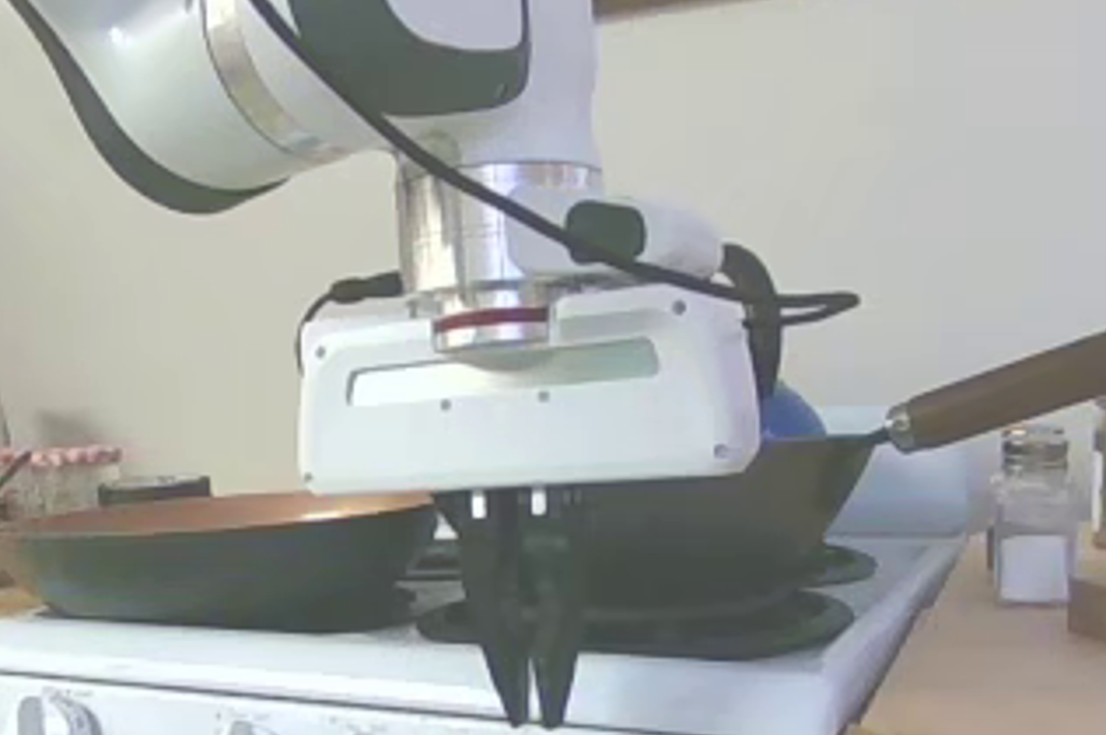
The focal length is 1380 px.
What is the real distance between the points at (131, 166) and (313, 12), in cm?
12.8
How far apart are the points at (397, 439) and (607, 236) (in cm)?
12.7
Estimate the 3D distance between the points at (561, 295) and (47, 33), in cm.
22.5
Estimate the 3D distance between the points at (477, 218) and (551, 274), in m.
0.04
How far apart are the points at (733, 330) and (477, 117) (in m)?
0.12
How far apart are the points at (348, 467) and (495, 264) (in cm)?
11.7
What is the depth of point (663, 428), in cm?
52.5
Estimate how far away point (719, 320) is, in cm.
51.4
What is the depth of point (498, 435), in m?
0.56
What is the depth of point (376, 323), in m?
0.59
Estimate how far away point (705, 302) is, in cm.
51.0
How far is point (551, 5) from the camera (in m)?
0.54
